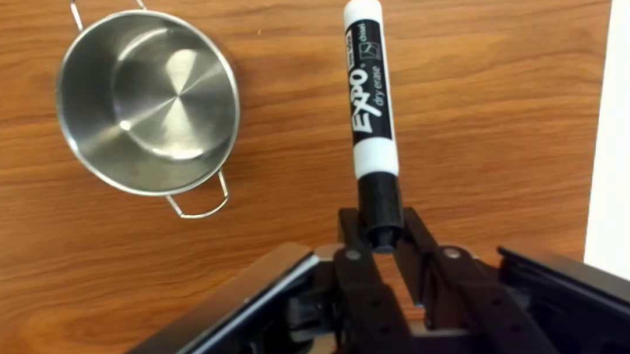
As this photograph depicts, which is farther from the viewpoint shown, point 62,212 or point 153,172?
point 62,212

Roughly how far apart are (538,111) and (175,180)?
259 millimetres

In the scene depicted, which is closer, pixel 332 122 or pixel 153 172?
pixel 153 172

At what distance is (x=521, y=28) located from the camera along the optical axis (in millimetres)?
295

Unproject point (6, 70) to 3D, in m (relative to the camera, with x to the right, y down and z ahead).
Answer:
(-0.200, -0.069, 0.276)

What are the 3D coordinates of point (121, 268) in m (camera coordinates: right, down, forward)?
(-0.149, 0.071, 0.323)

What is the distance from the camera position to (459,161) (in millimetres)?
322

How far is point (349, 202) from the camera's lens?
1.062 ft

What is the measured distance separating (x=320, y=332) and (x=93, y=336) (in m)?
0.294

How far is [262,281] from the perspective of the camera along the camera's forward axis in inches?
4.37

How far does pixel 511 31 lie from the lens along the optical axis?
11.63 inches

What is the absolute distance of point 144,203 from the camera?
1.016ft

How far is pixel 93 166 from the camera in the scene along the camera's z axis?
23.1cm

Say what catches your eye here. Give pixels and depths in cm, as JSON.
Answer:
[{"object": "two-handled metal pot", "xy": [147, 103], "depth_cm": 28.9}, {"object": "black cap", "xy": [380, 202], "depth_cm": 15.2}]

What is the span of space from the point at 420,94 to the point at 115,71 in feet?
0.672

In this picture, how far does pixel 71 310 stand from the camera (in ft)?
1.081

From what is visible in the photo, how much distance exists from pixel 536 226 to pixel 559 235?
0.022 meters

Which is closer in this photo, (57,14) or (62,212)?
(57,14)
